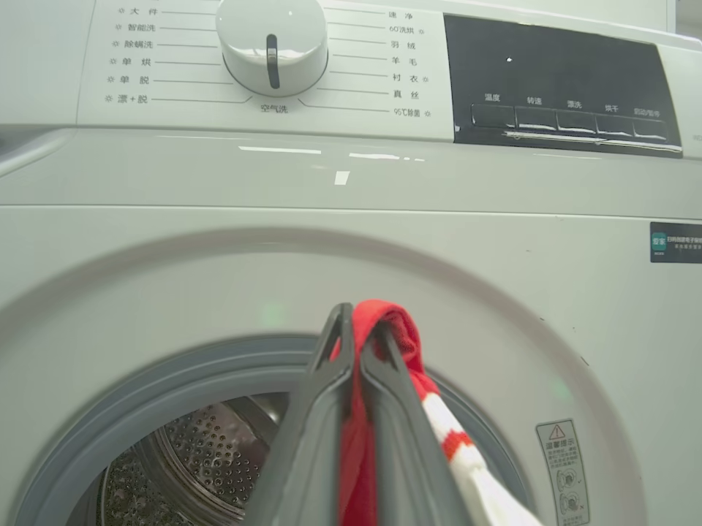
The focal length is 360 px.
Find the distance between the surface at column 55, row 263 and the camera. Answer: The range from the camera to the surface at column 55, row 263 is 16.4 cm.
Camera distance of the surface at column 462, row 161? Answer: In camera coordinates, the surface at column 462, row 161 has a depth of 17.7 cm.
Give me the range from the camera to the surface at column 454, row 94. Answer: The surface at column 454, row 94 sits 17.5 cm from the camera.
How much distance separates the camera from the surface at column 249, row 269? Answer: The distance from the camera to the surface at column 249, row 269 is 17.9 cm.
Is the surface at column 558, row 211 less than 43 cm from the camera? Return a boolean. Answer: True
From the camera, how far is the surface at column 127, row 147? Answer: The camera is separated from the surface at column 127, row 147 by 16.2 cm.
Guess how far the surface at column 365, row 207 is from the lens. Answer: Relative to the camera, the surface at column 365, row 207 sits at a depth of 17.4 cm.
